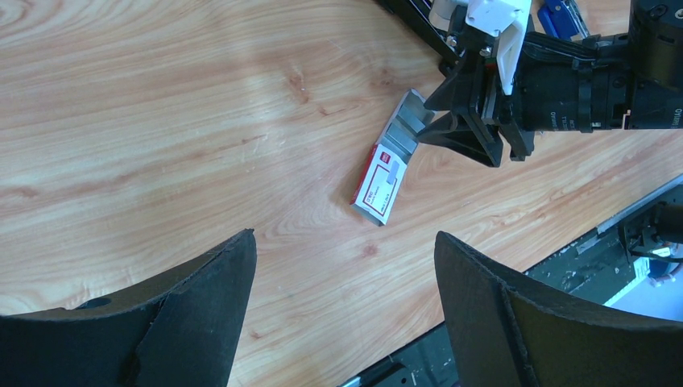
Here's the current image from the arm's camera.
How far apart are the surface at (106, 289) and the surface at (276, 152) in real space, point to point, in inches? 6.5 in.
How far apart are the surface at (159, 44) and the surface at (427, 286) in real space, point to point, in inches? 13.2 in.
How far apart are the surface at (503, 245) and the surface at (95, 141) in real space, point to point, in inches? 16.8 in.
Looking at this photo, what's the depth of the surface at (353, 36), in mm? 327 mm.
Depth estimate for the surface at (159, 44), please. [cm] 26.0 cm.
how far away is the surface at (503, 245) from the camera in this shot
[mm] 429 mm.
